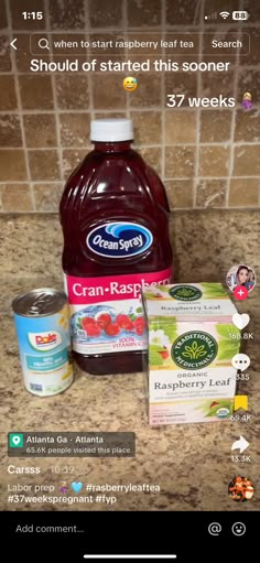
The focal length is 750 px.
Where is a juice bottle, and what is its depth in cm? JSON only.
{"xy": [112, 249], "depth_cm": 72.0}
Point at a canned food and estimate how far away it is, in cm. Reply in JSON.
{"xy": [44, 340], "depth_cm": 70.2}
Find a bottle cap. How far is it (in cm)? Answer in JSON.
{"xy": [111, 130], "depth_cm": 69.1}
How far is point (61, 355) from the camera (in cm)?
71.6
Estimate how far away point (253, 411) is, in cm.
70.7
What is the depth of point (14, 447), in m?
0.676
